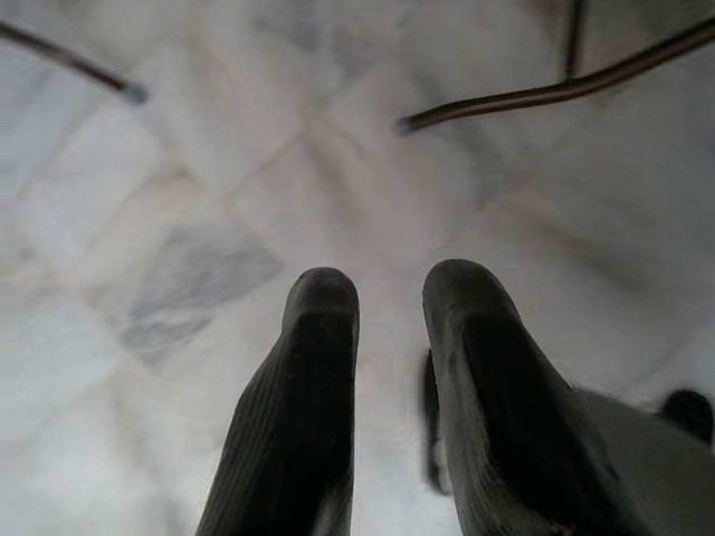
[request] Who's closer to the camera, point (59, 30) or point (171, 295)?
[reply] Pretty sure it's point (171, 295).
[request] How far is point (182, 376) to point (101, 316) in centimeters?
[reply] Around 15.7 cm.
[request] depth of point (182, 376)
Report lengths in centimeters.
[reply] The depth is 64.7 cm.
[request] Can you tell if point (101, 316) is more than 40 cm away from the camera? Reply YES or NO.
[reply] YES
